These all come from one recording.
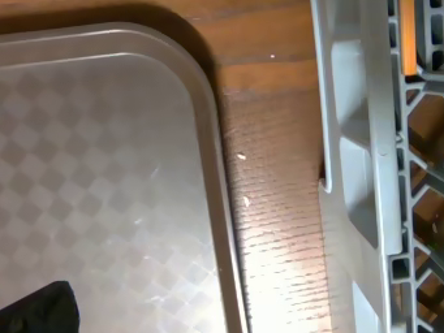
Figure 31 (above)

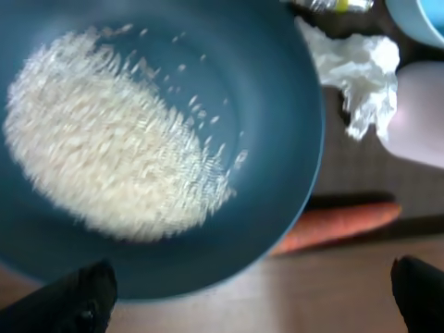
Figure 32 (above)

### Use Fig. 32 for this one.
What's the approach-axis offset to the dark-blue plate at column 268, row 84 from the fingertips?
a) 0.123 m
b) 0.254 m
a

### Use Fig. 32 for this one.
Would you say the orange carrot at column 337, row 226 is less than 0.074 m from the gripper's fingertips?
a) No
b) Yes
a

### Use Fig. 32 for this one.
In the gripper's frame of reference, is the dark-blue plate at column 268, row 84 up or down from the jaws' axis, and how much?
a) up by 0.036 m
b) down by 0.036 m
a

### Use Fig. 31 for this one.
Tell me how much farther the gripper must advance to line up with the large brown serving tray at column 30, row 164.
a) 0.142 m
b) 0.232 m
a

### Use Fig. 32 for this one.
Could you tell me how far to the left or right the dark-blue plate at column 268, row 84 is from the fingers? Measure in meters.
right by 0.011 m

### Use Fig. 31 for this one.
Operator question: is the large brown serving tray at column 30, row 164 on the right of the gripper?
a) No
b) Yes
a

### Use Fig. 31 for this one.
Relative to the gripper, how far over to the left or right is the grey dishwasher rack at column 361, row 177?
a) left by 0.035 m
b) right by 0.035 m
b

